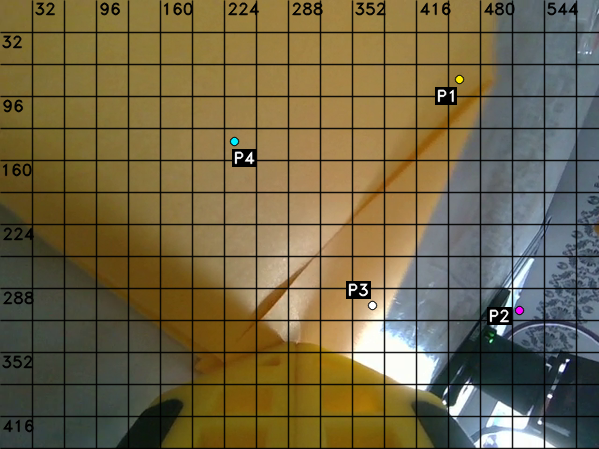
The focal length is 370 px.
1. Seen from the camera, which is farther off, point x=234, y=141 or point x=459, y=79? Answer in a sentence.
That would be point x=459, y=79.
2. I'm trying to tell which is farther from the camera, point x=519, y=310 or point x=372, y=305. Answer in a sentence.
It's point x=519, y=310.
